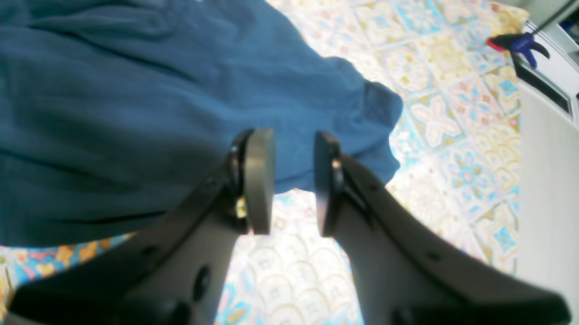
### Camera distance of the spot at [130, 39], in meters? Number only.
0.260

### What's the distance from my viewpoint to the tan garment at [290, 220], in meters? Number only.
No tan garment in view.

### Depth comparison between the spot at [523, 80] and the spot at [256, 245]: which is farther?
spot at [523, 80]

